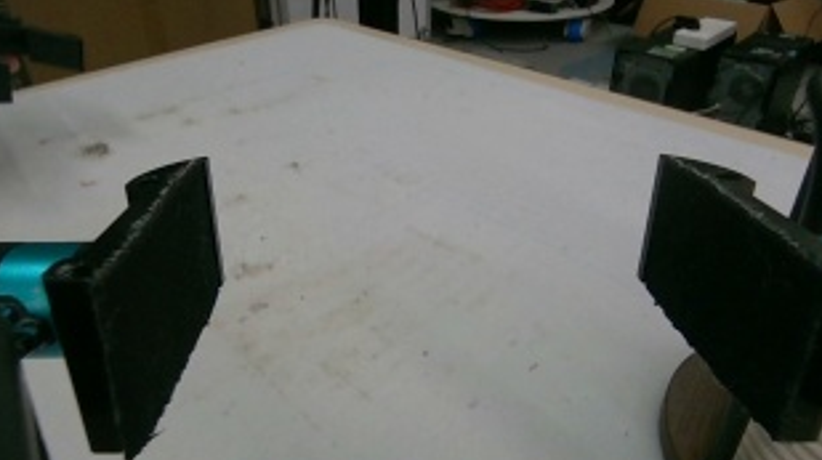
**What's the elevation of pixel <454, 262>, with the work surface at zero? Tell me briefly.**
Its height is 0.0 centimeters.

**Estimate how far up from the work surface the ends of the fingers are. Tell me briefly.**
I'd estimate 11.3 centimeters.

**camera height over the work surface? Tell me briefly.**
The camera is at 18.0 centimeters.

